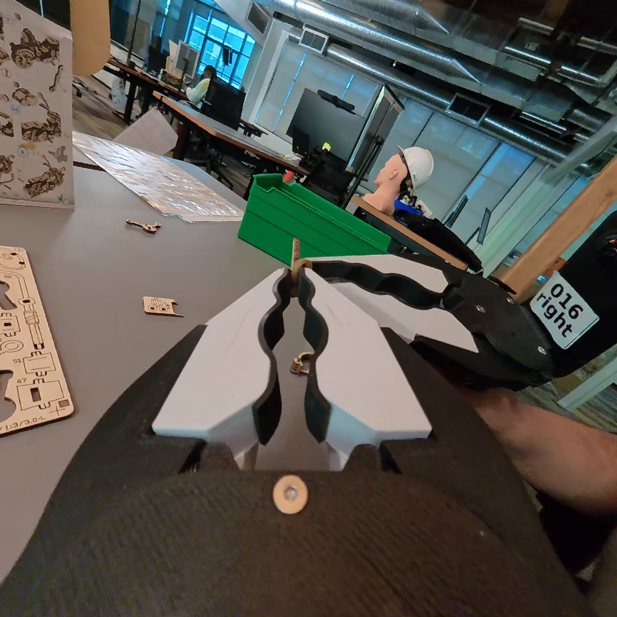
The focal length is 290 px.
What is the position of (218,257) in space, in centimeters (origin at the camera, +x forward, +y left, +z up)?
(38.6, 12.4, 7.0)

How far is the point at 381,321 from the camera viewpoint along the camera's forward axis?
0.147m

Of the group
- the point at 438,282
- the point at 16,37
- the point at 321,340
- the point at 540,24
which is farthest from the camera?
the point at 540,24

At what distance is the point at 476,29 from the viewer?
3467mm

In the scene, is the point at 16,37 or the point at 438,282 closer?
the point at 438,282

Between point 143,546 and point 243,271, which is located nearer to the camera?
point 143,546

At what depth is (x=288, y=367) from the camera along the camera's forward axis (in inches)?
10.96

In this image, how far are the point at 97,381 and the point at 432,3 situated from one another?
5381mm

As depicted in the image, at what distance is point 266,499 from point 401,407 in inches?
1.47

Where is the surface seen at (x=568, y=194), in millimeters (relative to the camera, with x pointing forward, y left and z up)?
(4892, -4256, 1880)

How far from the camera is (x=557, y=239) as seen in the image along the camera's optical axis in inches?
87.13

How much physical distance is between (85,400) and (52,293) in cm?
10.0

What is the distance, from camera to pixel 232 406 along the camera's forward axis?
2.72 inches

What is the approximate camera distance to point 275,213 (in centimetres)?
44.7

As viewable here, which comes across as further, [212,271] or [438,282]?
[212,271]

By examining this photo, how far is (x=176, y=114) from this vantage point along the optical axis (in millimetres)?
2100

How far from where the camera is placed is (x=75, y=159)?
0.406 meters

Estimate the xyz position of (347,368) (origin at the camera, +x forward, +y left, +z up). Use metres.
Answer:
(0.081, -0.010, -0.016)

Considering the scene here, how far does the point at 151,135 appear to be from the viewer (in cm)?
221.8

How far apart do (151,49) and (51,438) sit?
230.26 inches

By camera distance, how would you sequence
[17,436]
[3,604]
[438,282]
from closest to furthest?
[3,604], [17,436], [438,282]

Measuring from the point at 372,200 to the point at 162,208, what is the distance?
4.779ft

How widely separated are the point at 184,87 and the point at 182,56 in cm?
47.3
